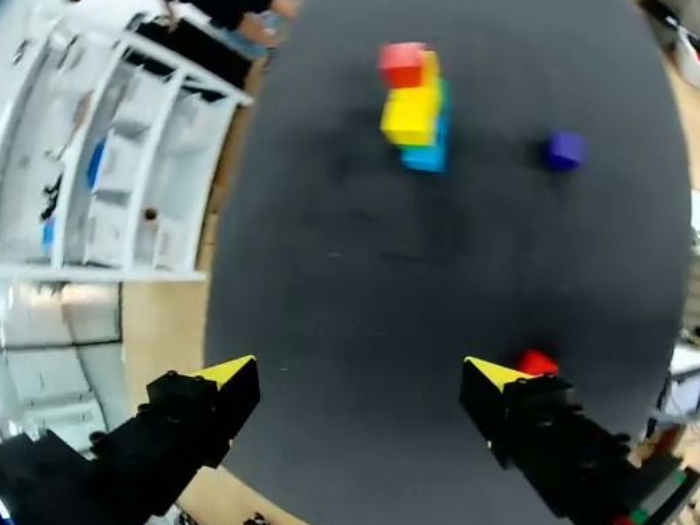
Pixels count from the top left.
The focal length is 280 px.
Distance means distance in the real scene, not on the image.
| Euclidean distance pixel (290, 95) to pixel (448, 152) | 273 millimeters. |
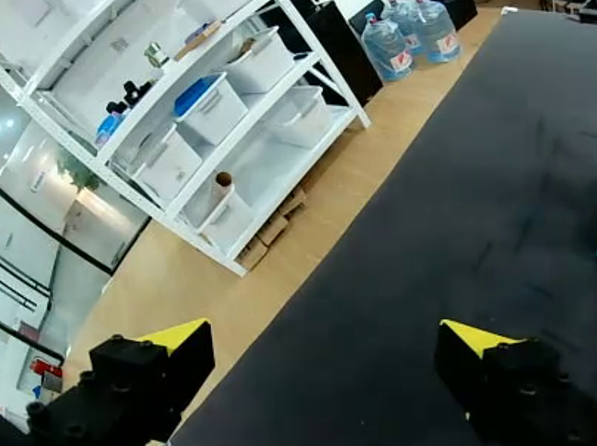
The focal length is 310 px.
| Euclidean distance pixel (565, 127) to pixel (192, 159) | 1302 millimeters. |
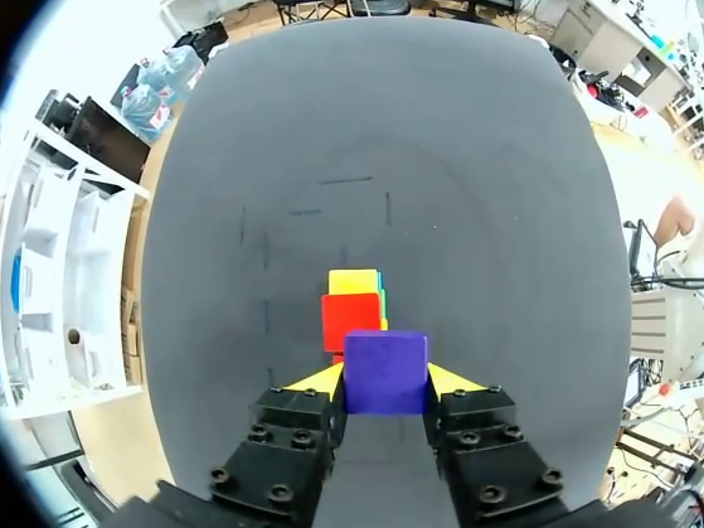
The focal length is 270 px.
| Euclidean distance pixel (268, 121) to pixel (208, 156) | 97 millimeters. |
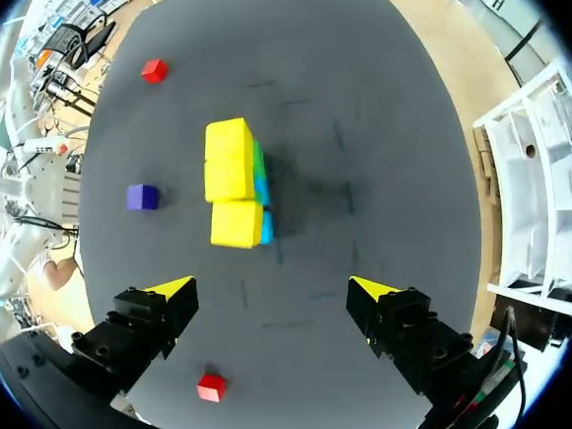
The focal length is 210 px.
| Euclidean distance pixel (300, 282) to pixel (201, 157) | 188 millimeters. |
